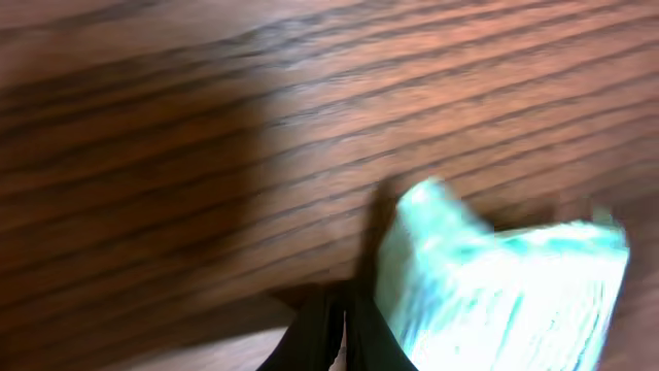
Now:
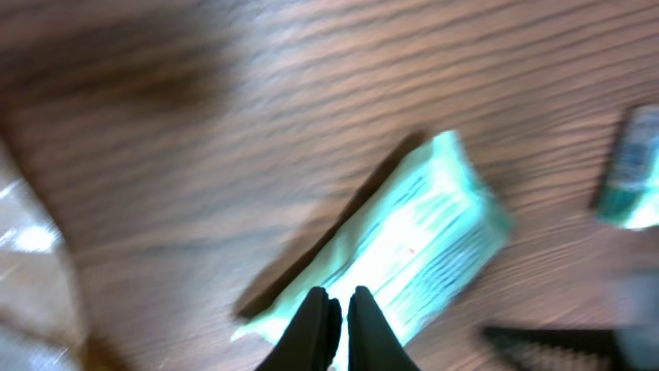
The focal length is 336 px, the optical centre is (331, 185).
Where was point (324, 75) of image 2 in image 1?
[408, 136]
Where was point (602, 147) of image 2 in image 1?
out of view
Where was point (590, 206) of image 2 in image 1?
out of view
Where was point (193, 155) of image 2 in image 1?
[220, 247]
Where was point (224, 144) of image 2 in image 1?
[267, 232]
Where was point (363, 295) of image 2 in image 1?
on the gripper
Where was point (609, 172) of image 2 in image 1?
out of view
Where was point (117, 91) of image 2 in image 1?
[119, 157]
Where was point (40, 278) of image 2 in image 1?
out of view
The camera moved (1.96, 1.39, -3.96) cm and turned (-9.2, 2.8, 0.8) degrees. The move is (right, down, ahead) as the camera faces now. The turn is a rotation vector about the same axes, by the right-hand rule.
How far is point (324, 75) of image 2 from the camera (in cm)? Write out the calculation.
Match in image 1: (408, 136)
Lens distortion: small
Corrected for the turn = (408, 136) rotated by (9.2, -2.8, -0.8) degrees = (392, 79)
Disparity in x = 392 - 324 = 68 px
Pixels from centre = 392 - 331 = 61 px
Depth = (focal length × move right - pixels from centre × move ahead) / disparity = (336 × 1.96 - 61 × (-3.96)) / 68 = (658.56 - (-241.56)) / 68 = 900.12 / 68 = 13.2 cm
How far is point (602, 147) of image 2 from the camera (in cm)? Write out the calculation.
Match in image 1: out of view, so can't triangulate
Estimated depth ≈ 21.1 cm
